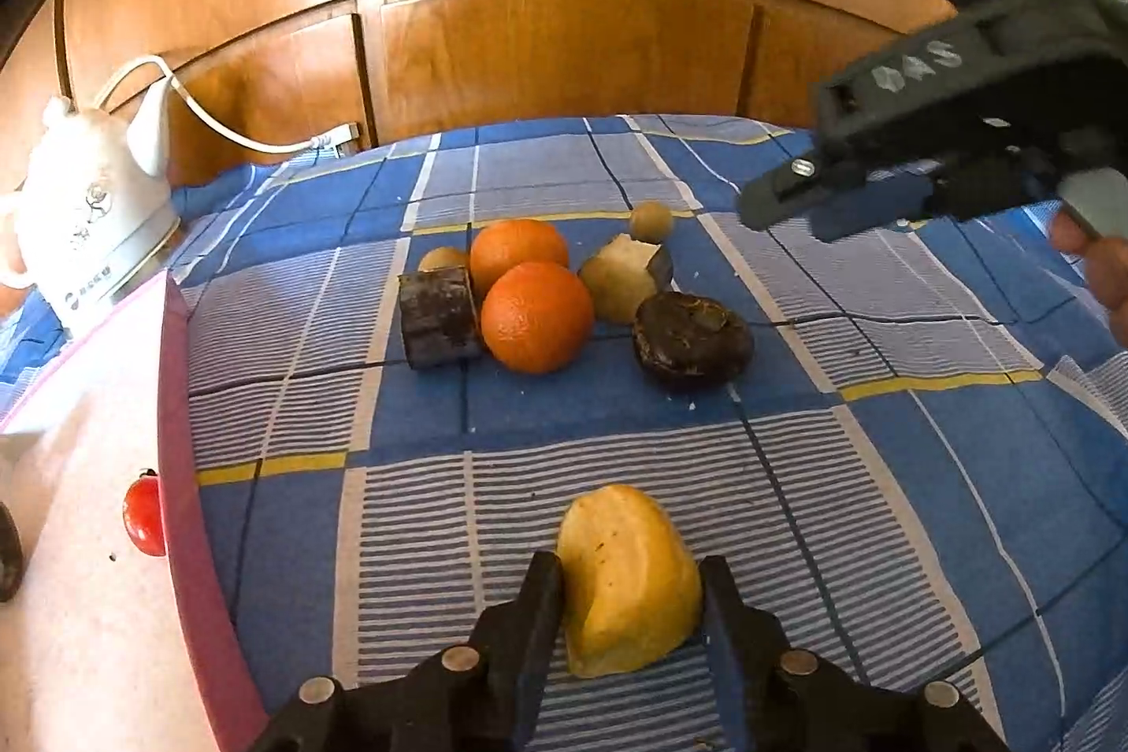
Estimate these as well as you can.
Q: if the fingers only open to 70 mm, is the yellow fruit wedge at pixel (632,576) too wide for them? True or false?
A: False.
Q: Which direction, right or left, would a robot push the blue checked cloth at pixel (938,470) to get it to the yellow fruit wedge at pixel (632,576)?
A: Left.
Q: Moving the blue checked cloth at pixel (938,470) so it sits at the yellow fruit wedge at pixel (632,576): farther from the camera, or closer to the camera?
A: Closer.
